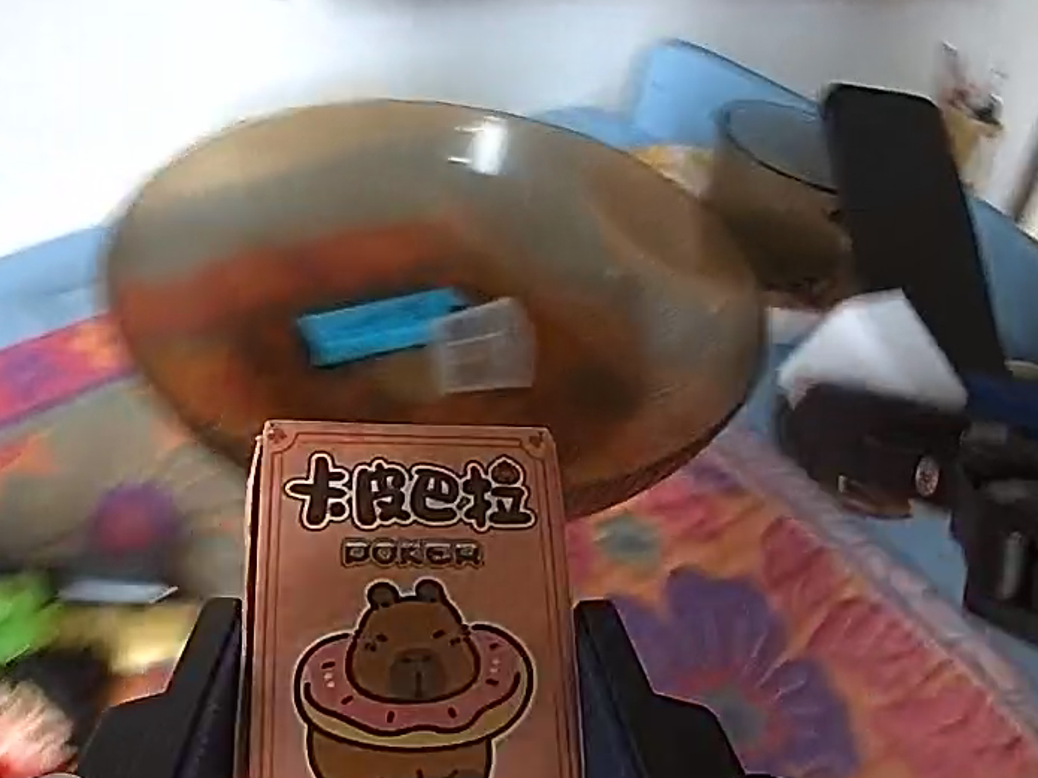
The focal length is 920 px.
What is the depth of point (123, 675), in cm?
27.8
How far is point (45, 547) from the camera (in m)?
0.317
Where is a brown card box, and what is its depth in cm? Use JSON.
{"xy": [408, 566], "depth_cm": 11.0}
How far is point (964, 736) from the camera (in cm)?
27.6
